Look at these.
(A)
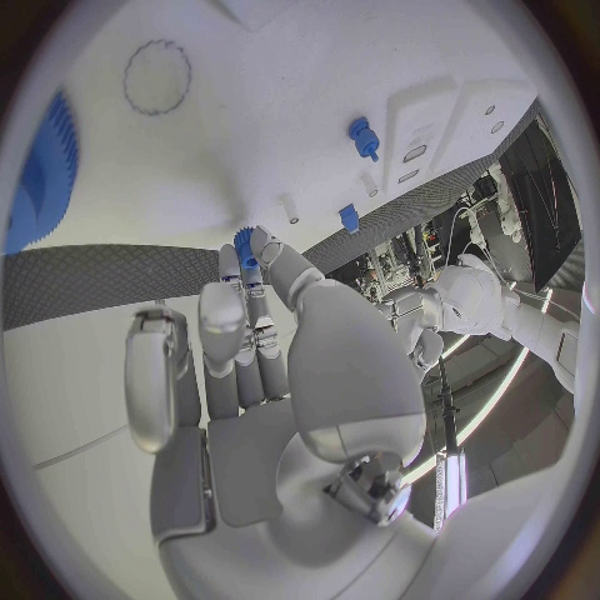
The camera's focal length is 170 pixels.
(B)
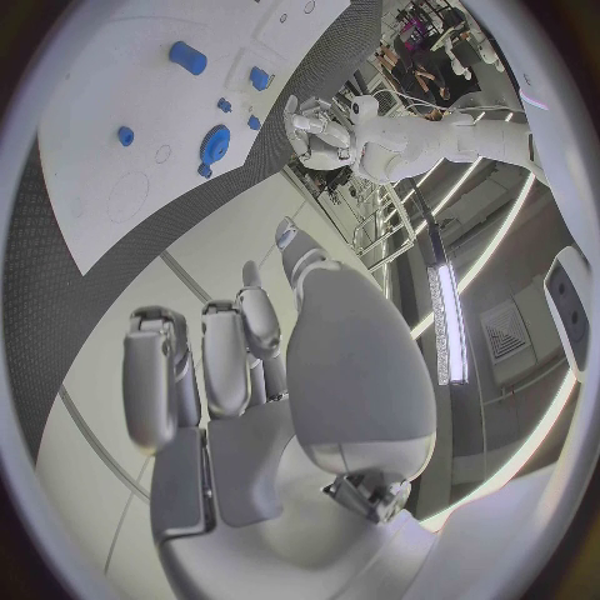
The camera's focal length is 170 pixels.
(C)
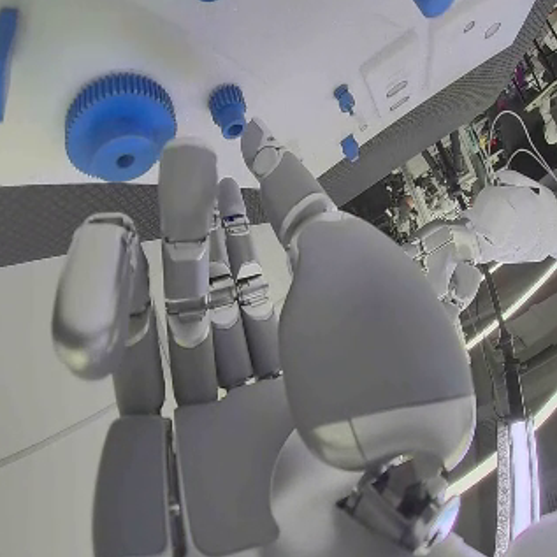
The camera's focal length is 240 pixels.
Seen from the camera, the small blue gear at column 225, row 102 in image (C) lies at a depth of 119 mm.
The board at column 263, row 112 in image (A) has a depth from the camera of 56 mm.
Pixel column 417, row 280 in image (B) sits 2407 mm from the camera.
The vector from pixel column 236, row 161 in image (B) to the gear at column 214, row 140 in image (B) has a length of 150 mm.
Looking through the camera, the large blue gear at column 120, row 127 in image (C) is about 86 mm away.
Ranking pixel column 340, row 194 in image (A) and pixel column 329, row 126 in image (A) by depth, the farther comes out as pixel column 340, row 194 in image (A).
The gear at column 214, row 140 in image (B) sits 205 mm from the camera.
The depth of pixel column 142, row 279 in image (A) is 127 mm.
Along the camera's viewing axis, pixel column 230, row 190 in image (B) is 441 mm out.
